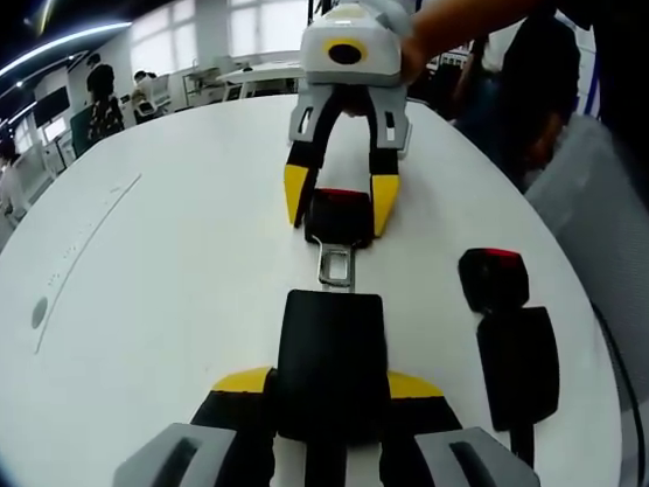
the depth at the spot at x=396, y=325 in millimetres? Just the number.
143
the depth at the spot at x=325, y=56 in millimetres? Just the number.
145
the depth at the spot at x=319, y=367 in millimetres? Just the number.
95
